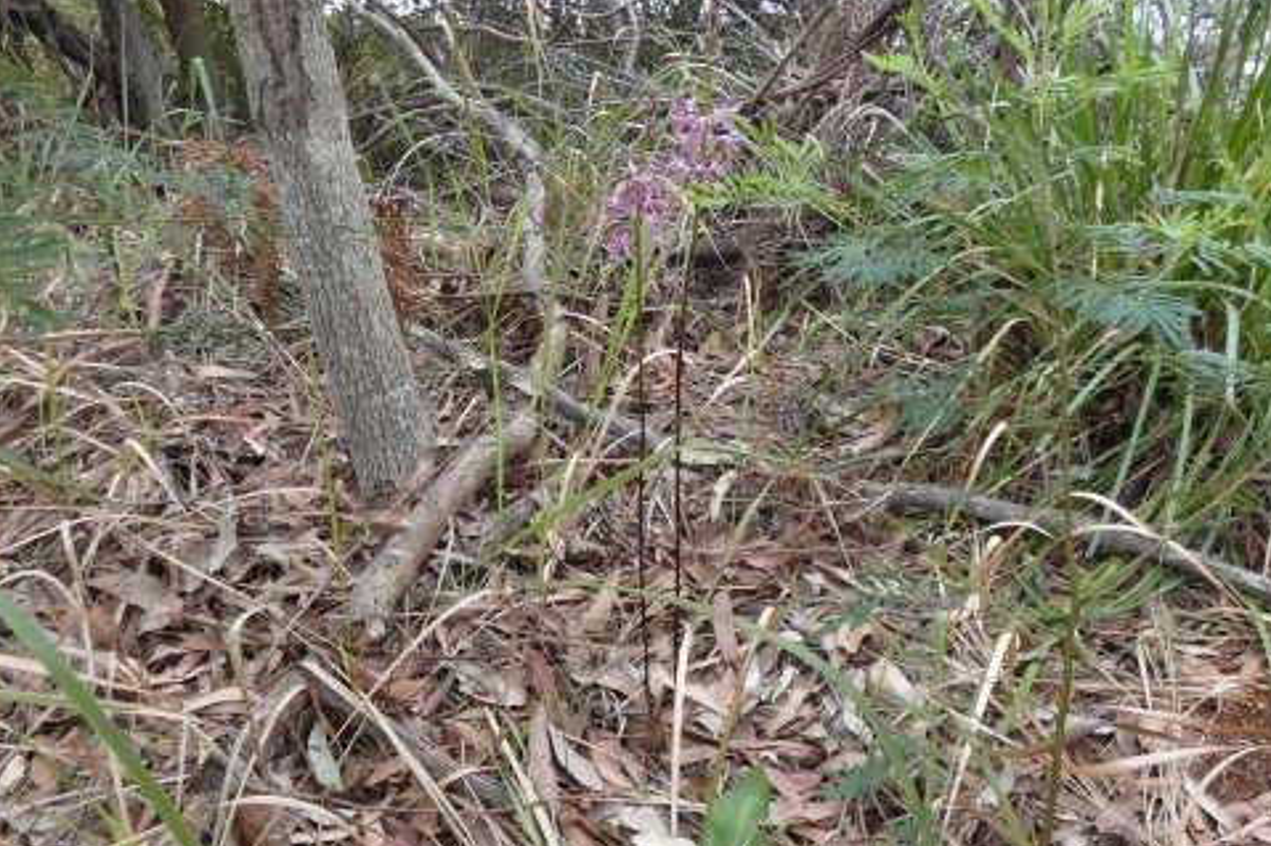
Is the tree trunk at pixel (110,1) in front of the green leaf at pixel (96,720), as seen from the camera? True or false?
False
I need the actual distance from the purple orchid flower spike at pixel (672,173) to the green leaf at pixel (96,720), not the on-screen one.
My estimate is 63.6 centimetres.
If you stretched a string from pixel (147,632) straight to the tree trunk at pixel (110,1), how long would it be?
It's about 214.0 centimetres.
